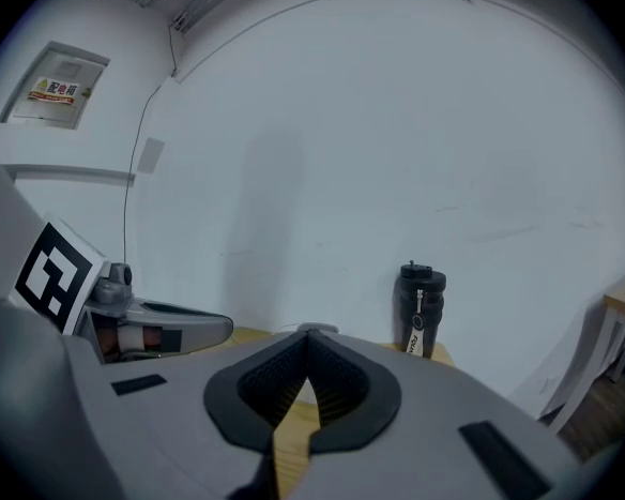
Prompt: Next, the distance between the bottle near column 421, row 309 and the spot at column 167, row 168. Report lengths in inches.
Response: Around 42 inches.

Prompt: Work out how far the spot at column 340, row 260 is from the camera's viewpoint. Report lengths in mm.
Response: I'd say 357 millimeters.

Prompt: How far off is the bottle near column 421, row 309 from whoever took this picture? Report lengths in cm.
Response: The camera is 23 centimeters from the bottle near column 421, row 309.

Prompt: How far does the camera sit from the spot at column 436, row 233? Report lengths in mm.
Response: Maybe 286 millimeters.

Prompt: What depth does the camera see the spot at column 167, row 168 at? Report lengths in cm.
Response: I'd estimate 57 centimeters.

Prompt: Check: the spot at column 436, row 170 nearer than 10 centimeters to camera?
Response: no

